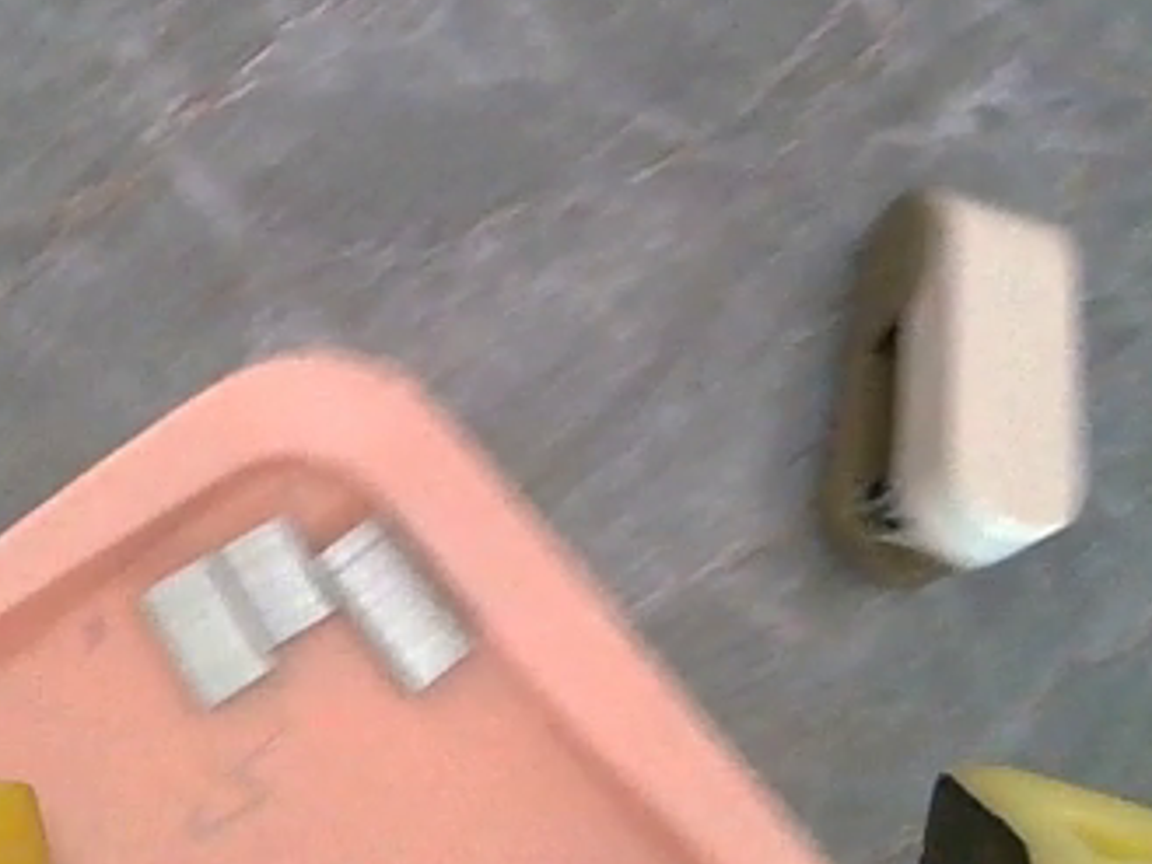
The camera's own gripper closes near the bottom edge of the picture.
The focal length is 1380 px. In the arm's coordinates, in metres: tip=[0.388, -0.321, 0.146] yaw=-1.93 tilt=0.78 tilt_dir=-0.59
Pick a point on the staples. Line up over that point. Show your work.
Staples: pixel (306, 599)
Where the gripper would land: (308, 803)
Gap right in the image ≈ -0.001 m
Gap up in the image ≈ 0.031 m
Image right, in the arm's axes = (cos(yaw), sin(yaw)) = (cos(-1.93), sin(-1.93)) = (-0.352, -0.936)
Image up, in the arm's axes = (-sin(yaw), cos(yaw)) = (0.936, -0.352)
Move = gap right × image right + gap up × image up = -0.001 × (-0.352, -0.936) + 0.031 × (0.936, -0.352) = (0.029, -0.010) m
Goal = tip + move = (0.388, -0.321) + (0.029, -0.010) = (0.417, -0.331) m
Length of the move = √(0.029² + (-0.010)²) = 0.031 m
Lined up before moving (within 0.02 m)? 0.031 ≥ 0.02, so no
